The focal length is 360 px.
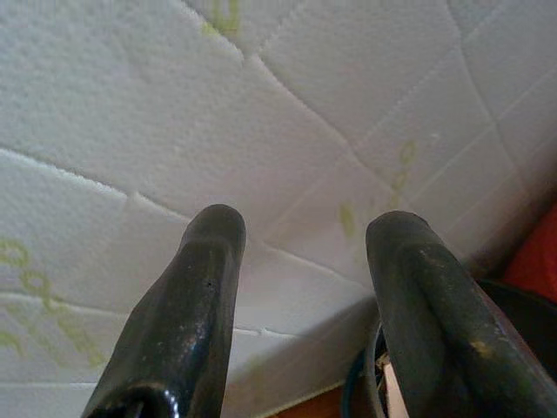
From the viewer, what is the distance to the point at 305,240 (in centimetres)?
30.5

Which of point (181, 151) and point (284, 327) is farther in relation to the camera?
point (284, 327)

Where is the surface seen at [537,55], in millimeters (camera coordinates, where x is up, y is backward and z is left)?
(121, -271, -201)

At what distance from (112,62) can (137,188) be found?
0.073 metres

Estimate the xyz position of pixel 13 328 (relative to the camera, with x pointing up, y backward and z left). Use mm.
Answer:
(-82, -242, 184)

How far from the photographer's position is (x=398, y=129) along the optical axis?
26.2cm

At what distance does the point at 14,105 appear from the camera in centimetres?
15.7

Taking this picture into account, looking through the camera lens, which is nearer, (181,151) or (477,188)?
(181,151)

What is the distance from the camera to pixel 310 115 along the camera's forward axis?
0.223 meters

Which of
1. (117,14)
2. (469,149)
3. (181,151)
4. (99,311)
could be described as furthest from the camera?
(469,149)

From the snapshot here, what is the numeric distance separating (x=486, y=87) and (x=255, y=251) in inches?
8.76

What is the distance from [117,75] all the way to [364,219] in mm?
230

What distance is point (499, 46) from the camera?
0.249 meters

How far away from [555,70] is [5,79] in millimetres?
382

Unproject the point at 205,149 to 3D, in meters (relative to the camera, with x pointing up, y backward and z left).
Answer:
(0.036, -0.209, 0.044)

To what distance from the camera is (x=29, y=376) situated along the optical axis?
0.282 meters

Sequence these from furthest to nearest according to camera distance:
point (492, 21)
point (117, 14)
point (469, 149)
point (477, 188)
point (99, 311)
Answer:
point (477, 188)
point (469, 149)
point (99, 311)
point (492, 21)
point (117, 14)

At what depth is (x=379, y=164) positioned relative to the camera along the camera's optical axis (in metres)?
0.279

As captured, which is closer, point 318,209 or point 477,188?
point 318,209

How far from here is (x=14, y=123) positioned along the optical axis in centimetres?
16.1

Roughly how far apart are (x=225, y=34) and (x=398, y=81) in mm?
121

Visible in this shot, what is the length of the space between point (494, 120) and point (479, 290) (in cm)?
29.7

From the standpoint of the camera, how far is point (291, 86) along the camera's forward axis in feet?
0.671
